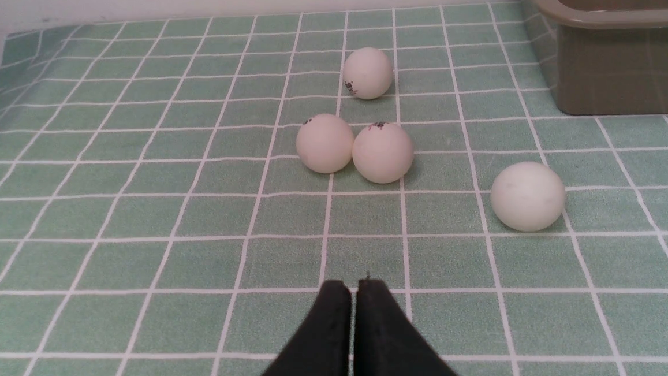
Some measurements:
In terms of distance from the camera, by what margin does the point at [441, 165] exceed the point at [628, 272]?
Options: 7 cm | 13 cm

7 cm

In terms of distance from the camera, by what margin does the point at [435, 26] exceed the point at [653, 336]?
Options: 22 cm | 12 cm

22 cm

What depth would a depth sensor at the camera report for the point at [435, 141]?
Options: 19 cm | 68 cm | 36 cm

36 cm

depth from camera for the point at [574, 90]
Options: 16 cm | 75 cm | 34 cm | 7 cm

34 cm

